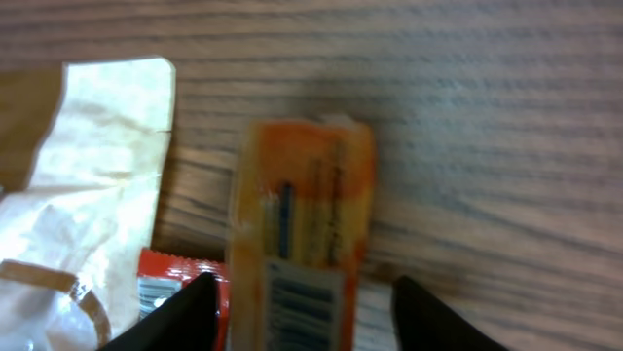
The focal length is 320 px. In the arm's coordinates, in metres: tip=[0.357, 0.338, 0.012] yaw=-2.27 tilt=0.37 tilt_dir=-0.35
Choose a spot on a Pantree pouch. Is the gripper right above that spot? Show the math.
Pantree pouch: pixel (306, 169)
Spot straight below the gripper: (315, 268)
Offset right in the image ~ 0.004 m
Offset up in the image ~ 0.039 m
Image right, in the arm's axes = (cos(yaw), sin(yaw)) = (cos(-2.27), sin(-2.27)) = (-0.644, -0.765)
Image up, in the arm's axes = (-sin(yaw), cos(yaw)) = (0.765, -0.644)
Move = offset right * image right + offset up * image up = 0.004 * (-0.644, -0.765) + 0.039 * (0.765, -0.644) = (0.027, -0.028) m
Target = tip + move = (0.357, 0.338) + (0.027, -0.028) = (0.384, 0.310) m
Distance to move = sqrt(0.027**2 + (-0.028)**2) = 0.039 m
Lined up (within 0.02 m)? 0.039 >= 0.02, so no
